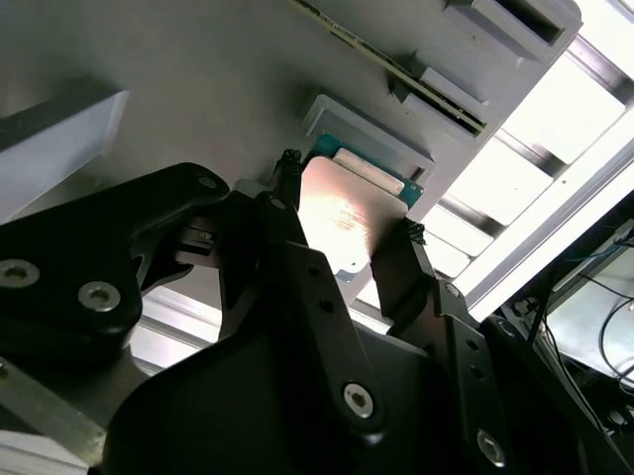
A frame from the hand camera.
What's the depth of the cpu at (342, 223) in this frame?
5.9 in.

Along the viewing direction, how far away is the spot at (612, 455)?
3.2 in.

Estimate the distance between the camera and the spot at (545, 38).
5.0 in.

I need the depth offset of the spot at (169, 91) relative to the spot at (138, 259), please.
2.8 in.

